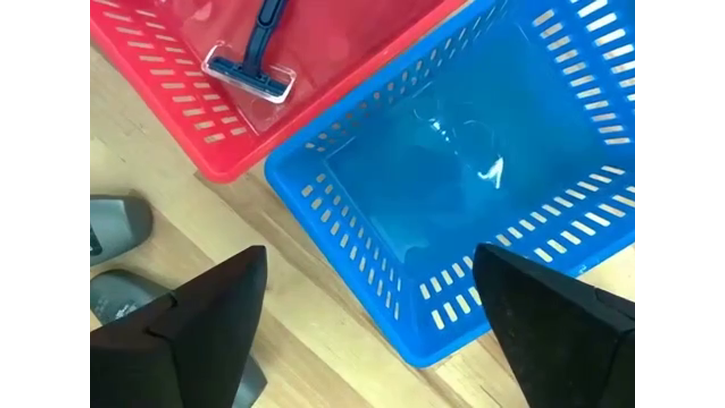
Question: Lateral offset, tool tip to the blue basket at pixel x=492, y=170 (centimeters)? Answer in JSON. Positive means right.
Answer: {"right_cm": 6.8}

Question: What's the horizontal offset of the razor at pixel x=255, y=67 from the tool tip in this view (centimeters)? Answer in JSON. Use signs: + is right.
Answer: {"right_cm": -5.5}

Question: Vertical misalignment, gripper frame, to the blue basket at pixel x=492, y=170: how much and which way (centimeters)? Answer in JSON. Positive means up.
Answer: {"up_cm": 0.3}

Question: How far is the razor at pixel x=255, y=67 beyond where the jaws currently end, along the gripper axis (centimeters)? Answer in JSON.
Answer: {"value_cm": 9.5}

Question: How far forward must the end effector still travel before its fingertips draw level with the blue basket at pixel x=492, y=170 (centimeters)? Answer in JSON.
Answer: {"value_cm": 9.7}

